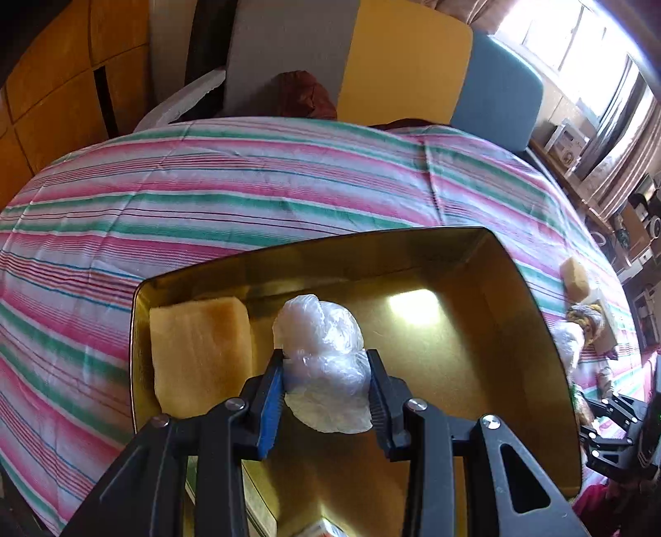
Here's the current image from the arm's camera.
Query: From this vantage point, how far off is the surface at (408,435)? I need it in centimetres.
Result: It's 6.6cm away.
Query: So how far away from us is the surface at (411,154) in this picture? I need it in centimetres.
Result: It's roughly 30.4cm from the lens.
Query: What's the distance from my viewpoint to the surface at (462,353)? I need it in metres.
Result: I'd estimate 0.181m.
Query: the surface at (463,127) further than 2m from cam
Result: No.
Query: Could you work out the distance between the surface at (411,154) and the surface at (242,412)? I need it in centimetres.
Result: Around 35.5cm, point to point.
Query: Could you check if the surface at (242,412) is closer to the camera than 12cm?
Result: Yes.
